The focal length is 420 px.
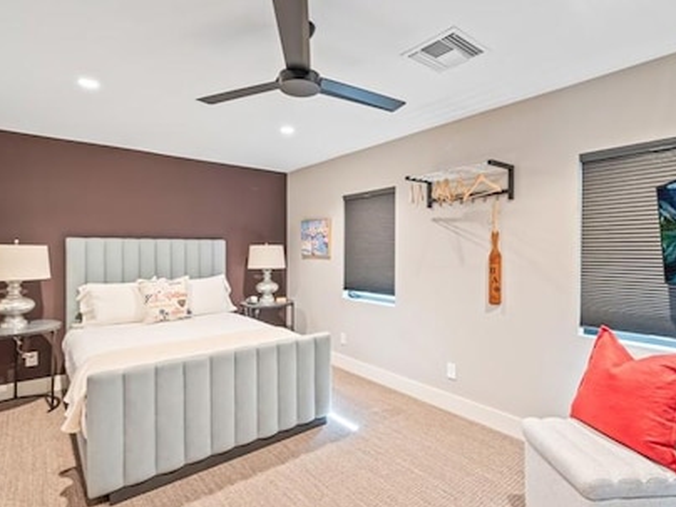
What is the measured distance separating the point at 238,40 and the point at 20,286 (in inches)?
126

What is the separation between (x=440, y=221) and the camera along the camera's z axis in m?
3.63

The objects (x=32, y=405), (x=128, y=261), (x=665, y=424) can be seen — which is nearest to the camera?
(x=665, y=424)

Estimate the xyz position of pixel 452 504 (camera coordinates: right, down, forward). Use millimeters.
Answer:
(627, 1356, 2236)

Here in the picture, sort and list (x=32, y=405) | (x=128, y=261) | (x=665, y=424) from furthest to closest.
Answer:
(x=128, y=261) > (x=32, y=405) > (x=665, y=424)

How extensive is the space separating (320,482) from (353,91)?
223 cm

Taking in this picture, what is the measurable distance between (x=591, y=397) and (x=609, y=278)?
88 cm

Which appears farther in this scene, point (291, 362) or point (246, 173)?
point (246, 173)

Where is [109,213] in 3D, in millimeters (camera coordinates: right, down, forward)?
(-2363, -420, 4444)

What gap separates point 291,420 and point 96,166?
3.26m

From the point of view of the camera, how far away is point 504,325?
10.2ft

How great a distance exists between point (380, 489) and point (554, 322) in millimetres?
1566

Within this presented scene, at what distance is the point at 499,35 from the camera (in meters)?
2.11

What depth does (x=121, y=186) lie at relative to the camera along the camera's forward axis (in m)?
4.49

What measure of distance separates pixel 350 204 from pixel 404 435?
2.55 m

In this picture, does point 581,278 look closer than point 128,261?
Yes

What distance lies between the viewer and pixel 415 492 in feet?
7.75

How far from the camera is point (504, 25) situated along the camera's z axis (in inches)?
79.1

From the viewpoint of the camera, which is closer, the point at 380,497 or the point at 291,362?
the point at 380,497

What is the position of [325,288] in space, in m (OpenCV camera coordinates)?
(-0.13, 0.43, 5.07)

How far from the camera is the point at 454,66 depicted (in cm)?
246

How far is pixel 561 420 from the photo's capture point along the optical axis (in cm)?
213

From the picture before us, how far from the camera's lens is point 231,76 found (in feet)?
8.56
